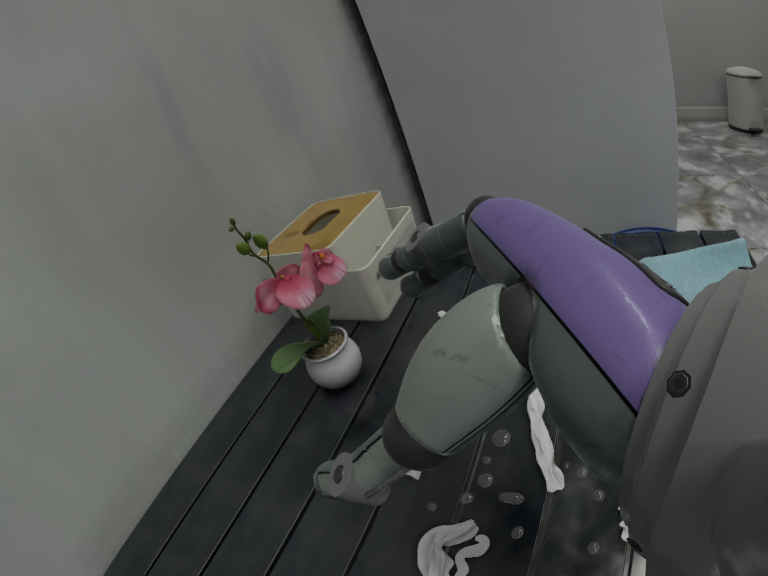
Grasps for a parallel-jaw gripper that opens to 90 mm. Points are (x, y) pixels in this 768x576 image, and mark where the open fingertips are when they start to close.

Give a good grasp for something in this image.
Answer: [[296, 323], [350, 327]]

